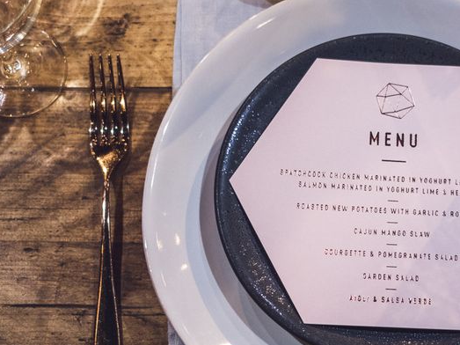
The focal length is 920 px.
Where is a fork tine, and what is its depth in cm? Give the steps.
Pixel: (93, 104)
Endpoints: (91, 54), (95, 139)
Size in pixels = sqrt((95 - 91)^2 + (139 - 54)^2) = 85 px
Real size: about 5.2 cm
Distance = focal length * real size / size in pixels = 920 * 5.2 / 85 = 56.3 cm
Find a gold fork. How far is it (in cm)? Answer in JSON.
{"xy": [108, 162], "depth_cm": 55.4}
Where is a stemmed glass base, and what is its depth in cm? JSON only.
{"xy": [19, 77], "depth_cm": 57.4}
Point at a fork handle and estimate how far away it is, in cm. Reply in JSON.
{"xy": [106, 310], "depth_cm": 53.6}
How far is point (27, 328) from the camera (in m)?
0.542
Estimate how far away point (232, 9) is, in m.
0.561
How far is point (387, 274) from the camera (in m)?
0.478
